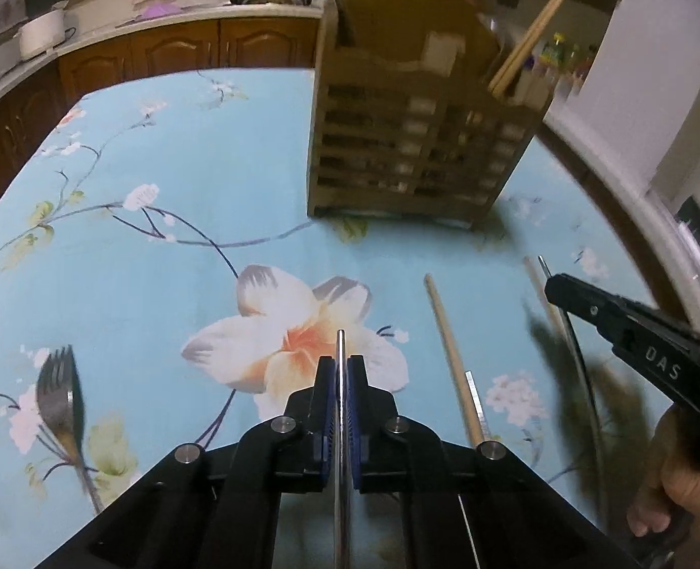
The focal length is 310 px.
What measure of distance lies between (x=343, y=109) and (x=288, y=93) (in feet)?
0.808

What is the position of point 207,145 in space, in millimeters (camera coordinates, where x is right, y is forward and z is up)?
(-129, 245, 128)

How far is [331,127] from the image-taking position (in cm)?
16.2

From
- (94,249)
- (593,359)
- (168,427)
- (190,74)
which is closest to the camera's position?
(168,427)

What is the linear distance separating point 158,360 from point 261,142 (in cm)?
21.1

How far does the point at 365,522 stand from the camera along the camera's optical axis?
112 mm

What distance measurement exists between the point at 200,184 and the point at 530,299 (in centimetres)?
26.9

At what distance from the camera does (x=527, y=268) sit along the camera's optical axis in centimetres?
23.0

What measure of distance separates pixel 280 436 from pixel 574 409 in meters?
0.205

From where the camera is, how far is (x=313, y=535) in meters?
0.105

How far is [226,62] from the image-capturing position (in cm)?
87.8

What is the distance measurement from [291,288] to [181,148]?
0.187 m

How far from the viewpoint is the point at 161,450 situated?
0.364ft

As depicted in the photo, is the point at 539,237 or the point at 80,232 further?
the point at 539,237

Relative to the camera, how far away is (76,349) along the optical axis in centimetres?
12.3

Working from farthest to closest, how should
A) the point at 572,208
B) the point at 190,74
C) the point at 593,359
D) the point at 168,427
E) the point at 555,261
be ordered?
the point at 190,74 → the point at 572,208 → the point at 555,261 → the point at 593,359 → the point at 168,427

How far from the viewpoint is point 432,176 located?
198 mm

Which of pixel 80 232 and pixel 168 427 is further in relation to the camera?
pixel 80 232

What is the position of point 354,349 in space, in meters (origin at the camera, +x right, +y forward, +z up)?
(0.002, 0.163, -0.034)

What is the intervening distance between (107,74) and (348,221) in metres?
1.304

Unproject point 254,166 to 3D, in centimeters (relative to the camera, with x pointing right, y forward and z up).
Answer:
(-7.8, 23.6, 9.8)

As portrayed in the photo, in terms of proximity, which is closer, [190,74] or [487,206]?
[487,206]

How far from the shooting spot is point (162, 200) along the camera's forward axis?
19.8 centimetres
